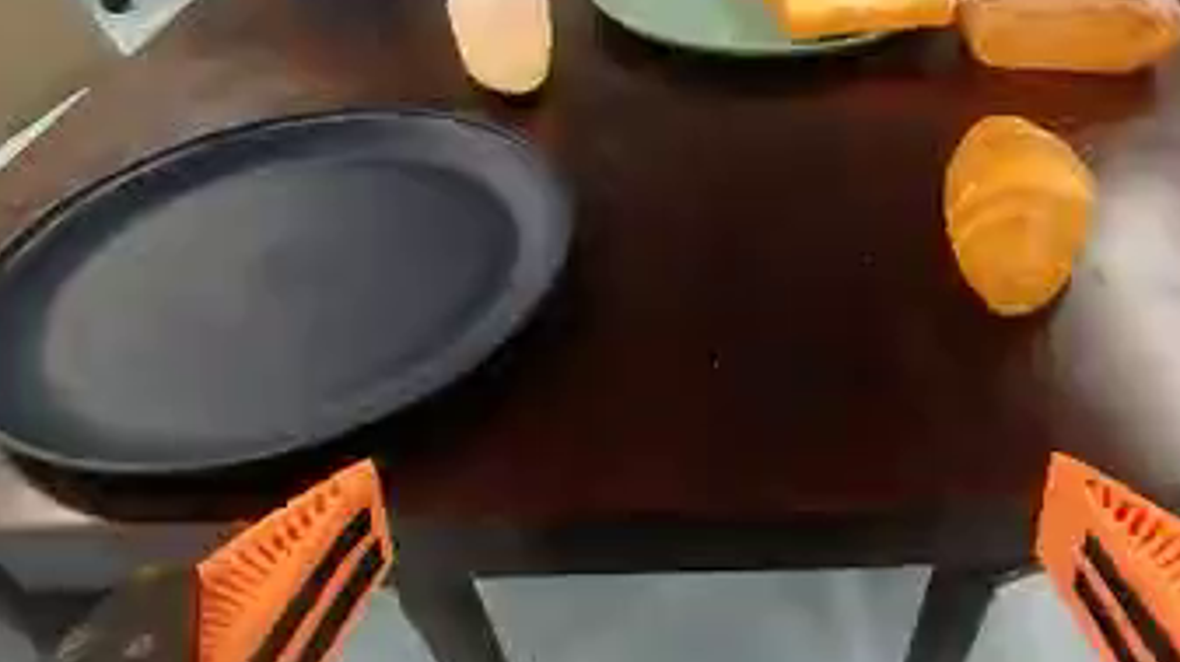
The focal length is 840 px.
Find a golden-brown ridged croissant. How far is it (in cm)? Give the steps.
Position in the image: (1020, 218)
Opposite edges: (943, 217), (1090, 217)
Size in the image = 1090 - 943 = 147 px
Physical size: about 6.1 cm
Distance from the camera = focal length * physical size / size in the image = 840 * 6.1 / 147 = 34.9 cm
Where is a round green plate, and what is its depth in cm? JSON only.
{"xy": [674, 8], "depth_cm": 59.6}
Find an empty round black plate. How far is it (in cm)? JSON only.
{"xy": [264, 295], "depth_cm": 36.4}
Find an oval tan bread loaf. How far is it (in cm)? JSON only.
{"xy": [1073, 15], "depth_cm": 50.4}
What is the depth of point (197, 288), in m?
0.367
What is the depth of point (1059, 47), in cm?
52.0
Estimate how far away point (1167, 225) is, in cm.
40.6
